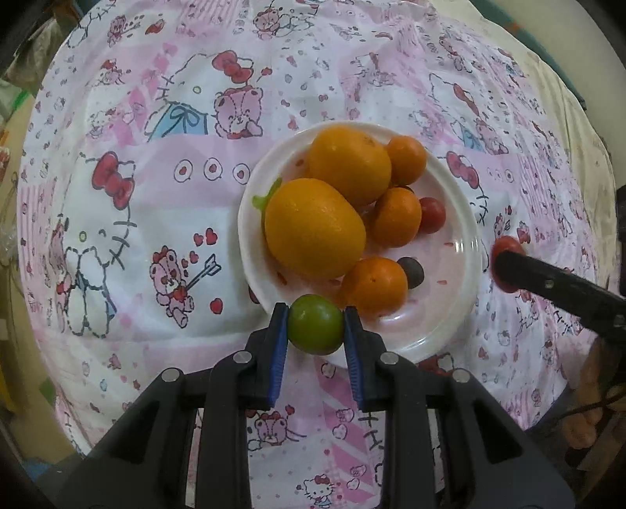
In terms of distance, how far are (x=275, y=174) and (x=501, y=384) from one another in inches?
11.56

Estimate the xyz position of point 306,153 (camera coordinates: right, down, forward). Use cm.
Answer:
(-0.6, -7.5, 17.3)

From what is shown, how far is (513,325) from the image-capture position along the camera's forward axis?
191 mm

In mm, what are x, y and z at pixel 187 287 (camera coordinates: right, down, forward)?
(-82, 23, 139)

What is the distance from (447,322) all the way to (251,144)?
0.671ft

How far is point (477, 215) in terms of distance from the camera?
0.670 ft

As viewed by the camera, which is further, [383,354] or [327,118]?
[327,118]

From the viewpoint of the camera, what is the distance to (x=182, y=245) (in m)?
0.141

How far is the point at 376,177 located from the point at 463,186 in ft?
0.426

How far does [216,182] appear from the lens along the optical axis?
0.153 metres

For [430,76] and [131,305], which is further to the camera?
[430,76]

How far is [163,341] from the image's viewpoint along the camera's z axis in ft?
0.418

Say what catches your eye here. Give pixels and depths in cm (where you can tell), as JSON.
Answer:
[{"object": "small red tomato", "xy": [432, 214], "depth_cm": 17.9}, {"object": "dark round fruit", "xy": [412, 272]}, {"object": "white plate", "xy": [437, 300], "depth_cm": 17.7}, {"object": "pink cartoon-cat cloth", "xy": [157, 165], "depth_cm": 14.0}]

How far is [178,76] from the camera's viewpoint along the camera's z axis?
161 mm

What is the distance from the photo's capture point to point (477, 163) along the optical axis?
0.729ft

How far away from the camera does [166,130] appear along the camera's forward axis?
14.6 cm

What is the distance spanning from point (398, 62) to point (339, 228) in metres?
0.298

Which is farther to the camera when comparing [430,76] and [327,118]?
[430,76]
